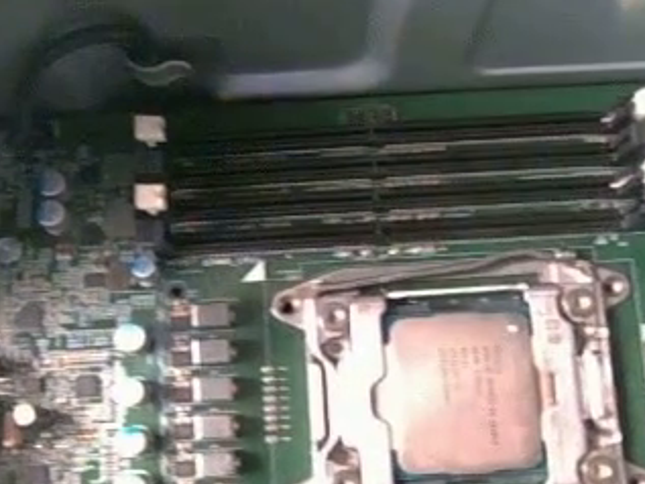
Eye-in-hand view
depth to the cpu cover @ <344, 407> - 22.0 centimeters
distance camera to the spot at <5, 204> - 24.0 centimeters
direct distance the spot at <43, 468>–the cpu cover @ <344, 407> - 8.6 centimeters
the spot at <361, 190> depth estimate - 23.9 centimeters
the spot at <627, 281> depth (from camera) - 23.4 centimeters
